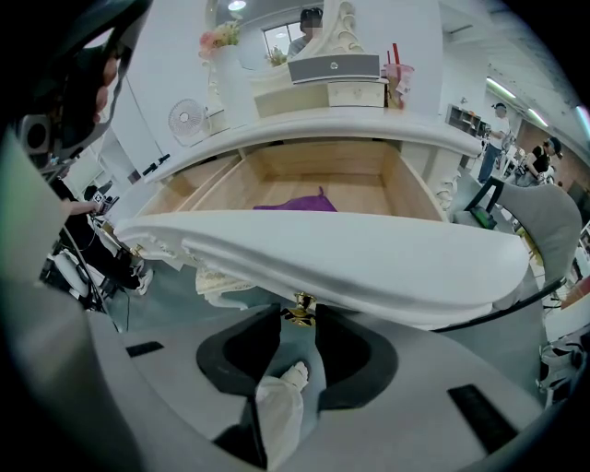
What is the distance between the camera and the small gold knob at pixel (300, 312), in centimetres?
10 cm
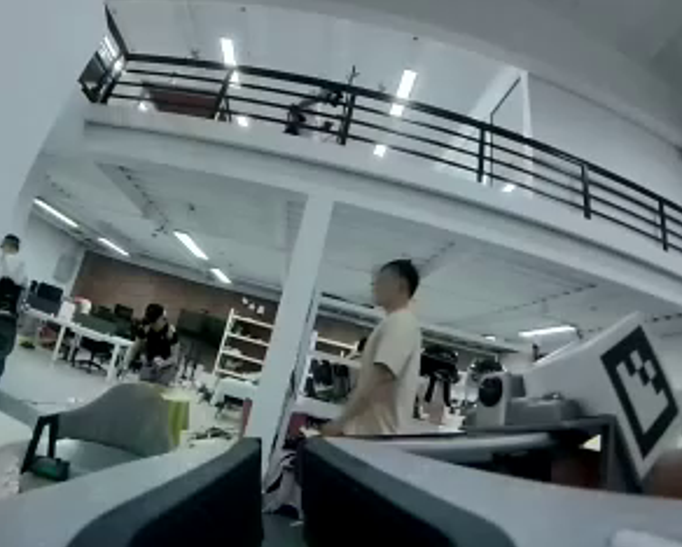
What is the distance between the camera and pixel (585, 248), in centimetres?
330 cm
